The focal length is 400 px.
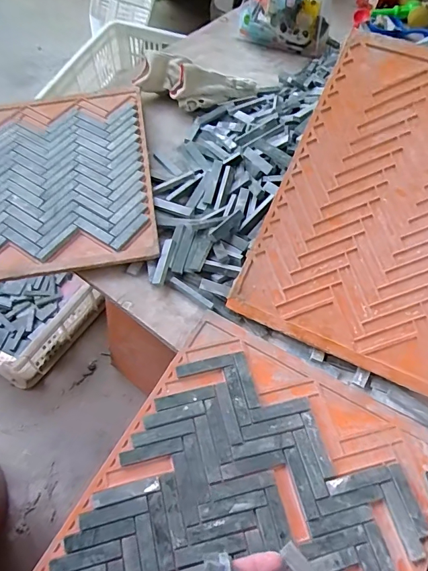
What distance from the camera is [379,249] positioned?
1.466 feet

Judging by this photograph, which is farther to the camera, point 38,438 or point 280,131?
point 38,438

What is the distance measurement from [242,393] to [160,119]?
1.532 feet

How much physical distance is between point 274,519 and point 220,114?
22.35 inches

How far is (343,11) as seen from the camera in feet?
2.786

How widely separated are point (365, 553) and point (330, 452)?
8.8 cm

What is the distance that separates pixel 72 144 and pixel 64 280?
459mm

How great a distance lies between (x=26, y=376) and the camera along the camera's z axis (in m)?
0.838

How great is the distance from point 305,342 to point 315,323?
2.4 centimetres

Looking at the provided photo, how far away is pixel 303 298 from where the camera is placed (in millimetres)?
461

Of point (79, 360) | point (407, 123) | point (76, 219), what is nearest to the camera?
point (407, 123)

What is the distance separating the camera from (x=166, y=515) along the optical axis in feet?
1.205

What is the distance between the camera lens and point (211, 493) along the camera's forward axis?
0.379 metres

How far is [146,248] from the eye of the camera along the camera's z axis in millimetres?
499

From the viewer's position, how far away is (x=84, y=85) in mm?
1030

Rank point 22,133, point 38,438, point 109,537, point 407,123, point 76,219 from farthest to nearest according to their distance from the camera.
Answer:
point 38,438 → point 22,133 → point 76,219 → point 407,123 → point 109,537

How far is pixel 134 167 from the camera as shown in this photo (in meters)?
0.562

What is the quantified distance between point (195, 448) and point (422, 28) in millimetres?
910

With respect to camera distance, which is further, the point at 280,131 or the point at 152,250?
the point at 280,131

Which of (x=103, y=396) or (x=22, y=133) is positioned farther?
(x=103, y=396)

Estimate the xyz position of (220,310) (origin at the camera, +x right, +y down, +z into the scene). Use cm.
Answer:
(0.8, 3.1, 48.6)

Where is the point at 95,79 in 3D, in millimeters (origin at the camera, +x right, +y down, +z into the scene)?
(-315, -545, 1056)

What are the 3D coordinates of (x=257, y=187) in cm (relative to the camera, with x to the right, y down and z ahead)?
(5.7, -13.0, 53.2)
